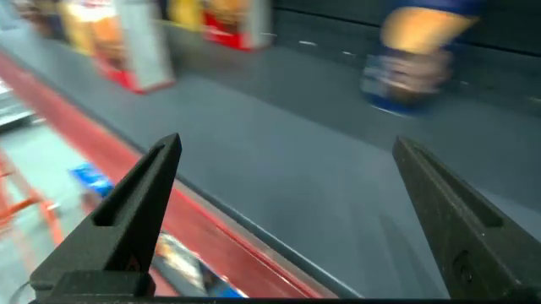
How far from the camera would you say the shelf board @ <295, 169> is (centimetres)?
roughly 23.3 cm
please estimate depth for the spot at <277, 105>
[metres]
roughly 0.302 m
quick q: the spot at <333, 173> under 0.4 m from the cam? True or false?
true
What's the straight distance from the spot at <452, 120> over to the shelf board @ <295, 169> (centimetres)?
roughly 18.7 cm
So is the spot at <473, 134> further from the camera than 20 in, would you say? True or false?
false
